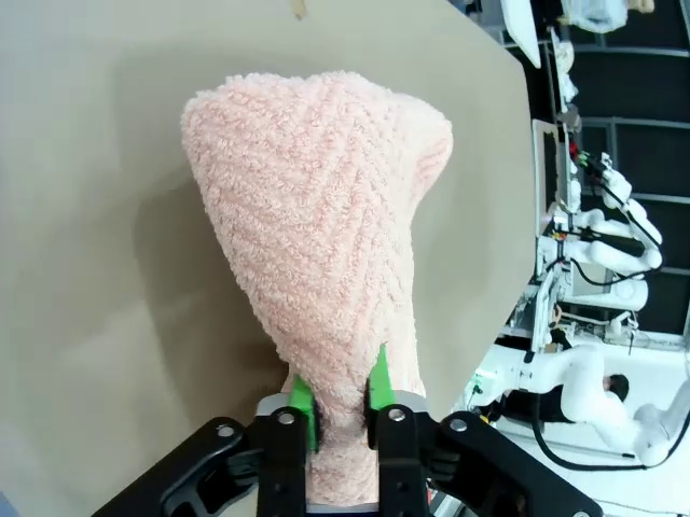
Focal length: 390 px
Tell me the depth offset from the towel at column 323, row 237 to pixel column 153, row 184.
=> 2.3 inches
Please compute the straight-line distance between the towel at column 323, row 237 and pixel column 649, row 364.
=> 203.2 inches
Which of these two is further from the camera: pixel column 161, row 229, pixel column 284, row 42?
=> Pixel column 284, row 42
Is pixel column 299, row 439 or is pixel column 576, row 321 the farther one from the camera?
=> Pixel column 576, row 321
